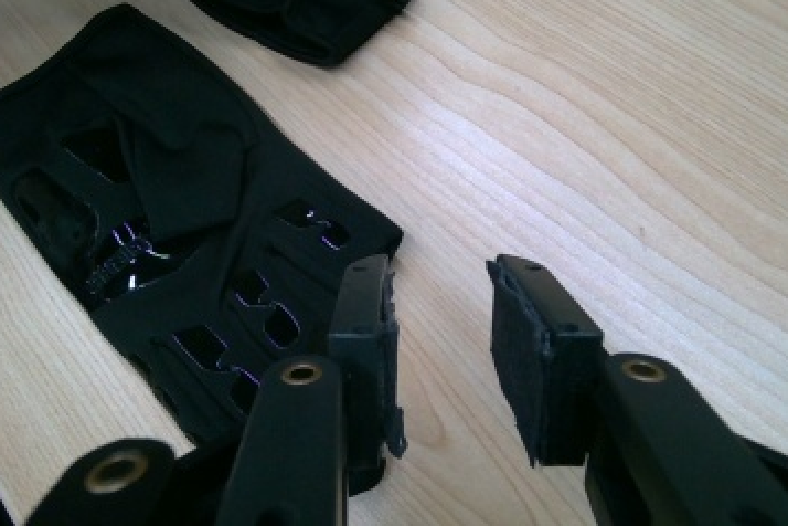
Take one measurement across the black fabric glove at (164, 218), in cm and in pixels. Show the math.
Actual span ≈ 9.8 cm
Opposite edges: (74, 294), (274, 127)
Apparent span = sqrt((274 - 74)^2 + (294 - 127)^2) = 261 px
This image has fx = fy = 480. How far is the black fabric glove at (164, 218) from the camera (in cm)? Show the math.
Depth = focal length * actual span / apparent span = 480 * 9.8 / 261 = 18.0 cm
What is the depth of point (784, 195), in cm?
17.5
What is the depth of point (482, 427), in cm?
15.5
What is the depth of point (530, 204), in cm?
18.1
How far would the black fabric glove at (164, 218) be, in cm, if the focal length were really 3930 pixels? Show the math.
Depth = focal length * actual span / apparent span = 3930 * 9.8 / 261 = 147.6 cm
